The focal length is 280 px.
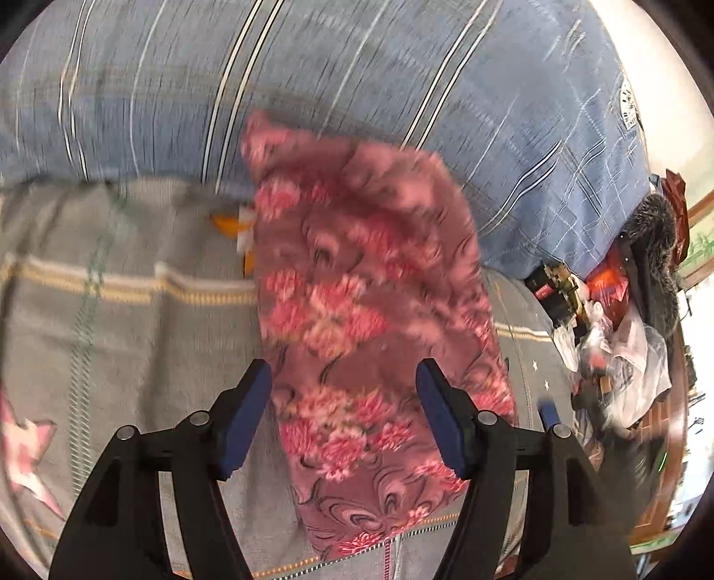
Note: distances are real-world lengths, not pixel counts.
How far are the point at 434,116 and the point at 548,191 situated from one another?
201 millimetres

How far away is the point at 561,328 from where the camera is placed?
0.417 m

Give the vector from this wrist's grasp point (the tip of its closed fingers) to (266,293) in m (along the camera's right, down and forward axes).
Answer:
(-0.044, -0.035, 0.023)

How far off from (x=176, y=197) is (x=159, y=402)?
6.21 inches

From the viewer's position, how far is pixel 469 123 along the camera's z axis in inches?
7.79

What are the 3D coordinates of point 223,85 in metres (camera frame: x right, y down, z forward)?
(-0.084, -0.147, 0.139)

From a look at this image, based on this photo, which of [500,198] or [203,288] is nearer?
[203,288]

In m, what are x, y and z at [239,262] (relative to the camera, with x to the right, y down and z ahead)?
(-0.077, -0.023, 0.194)

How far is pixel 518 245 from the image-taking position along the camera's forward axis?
335 mm

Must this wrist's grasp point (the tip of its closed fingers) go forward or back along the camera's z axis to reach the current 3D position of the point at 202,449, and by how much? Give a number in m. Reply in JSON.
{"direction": "back", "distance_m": 0.072}

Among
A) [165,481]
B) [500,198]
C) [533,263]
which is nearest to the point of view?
[165,481]

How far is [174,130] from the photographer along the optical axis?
6.03 inches

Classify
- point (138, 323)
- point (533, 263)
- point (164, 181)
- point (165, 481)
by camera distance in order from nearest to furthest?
point (165, 481), point (138, 323), point (164, 181), point (533, 263)

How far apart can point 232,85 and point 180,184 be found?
0.314ft

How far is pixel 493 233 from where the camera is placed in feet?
1.024

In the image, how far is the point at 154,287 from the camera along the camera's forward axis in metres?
0.152

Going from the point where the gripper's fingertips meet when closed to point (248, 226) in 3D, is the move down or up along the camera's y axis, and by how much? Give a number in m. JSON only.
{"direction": "up", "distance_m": 0.092}

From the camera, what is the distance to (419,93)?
17.5cm

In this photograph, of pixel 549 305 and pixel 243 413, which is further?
pixel 549 305

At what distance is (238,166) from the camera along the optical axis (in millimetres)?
201

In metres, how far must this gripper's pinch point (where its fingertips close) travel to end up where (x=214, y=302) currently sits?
0.097

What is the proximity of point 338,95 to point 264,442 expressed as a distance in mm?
243

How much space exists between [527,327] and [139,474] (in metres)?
0.444

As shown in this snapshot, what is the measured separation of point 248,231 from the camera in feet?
0.712

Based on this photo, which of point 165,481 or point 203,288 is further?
point 203,288

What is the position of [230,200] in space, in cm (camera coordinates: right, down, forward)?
(-10.0, -8.3, 22.0)
